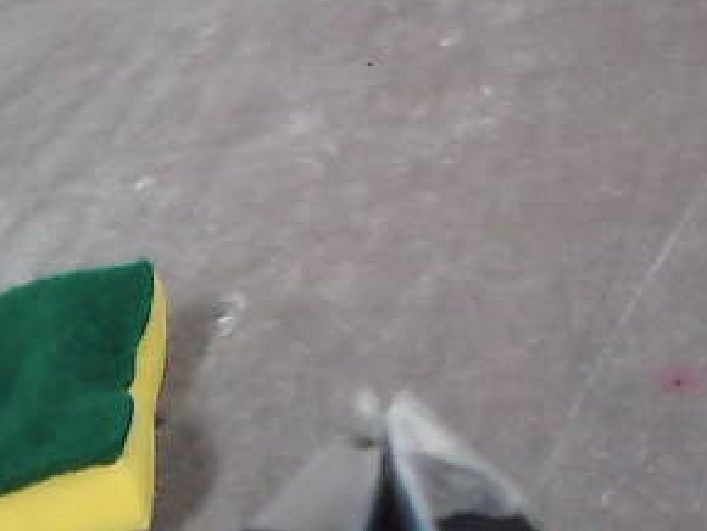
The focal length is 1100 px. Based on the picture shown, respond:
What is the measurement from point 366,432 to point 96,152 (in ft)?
1.43

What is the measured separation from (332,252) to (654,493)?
0.17m

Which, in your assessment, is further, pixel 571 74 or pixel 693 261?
pixel 571 74

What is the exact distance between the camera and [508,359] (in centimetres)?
32.9

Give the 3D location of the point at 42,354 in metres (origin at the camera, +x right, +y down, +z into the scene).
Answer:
(-0.095, 0.027, 0.341)

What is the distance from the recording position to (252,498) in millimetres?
314

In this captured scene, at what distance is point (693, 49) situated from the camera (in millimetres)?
449

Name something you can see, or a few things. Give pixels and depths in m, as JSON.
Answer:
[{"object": "cloth", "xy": [47, 422], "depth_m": 0.312}]

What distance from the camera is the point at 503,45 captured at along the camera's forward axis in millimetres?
505

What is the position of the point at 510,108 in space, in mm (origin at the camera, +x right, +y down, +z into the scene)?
(65, -65, 452)

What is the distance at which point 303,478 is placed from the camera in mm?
109

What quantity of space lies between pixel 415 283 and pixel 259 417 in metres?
0.07

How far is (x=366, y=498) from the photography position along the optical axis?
105 mm

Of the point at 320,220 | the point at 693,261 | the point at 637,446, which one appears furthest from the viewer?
the point at 320,220

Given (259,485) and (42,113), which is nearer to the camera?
(259,485)

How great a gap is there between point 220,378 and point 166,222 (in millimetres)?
114

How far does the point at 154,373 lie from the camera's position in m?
0.36

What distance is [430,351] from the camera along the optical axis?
34.2 centimetres
